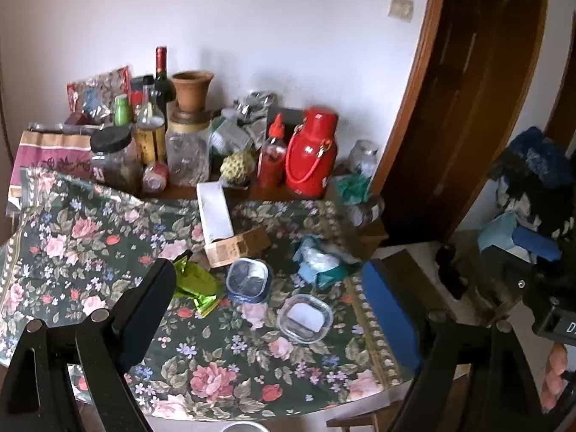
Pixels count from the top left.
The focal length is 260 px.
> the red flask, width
about 10 centimeters
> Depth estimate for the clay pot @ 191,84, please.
about 44 centimeters
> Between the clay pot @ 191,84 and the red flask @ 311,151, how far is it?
about 26 centimeters
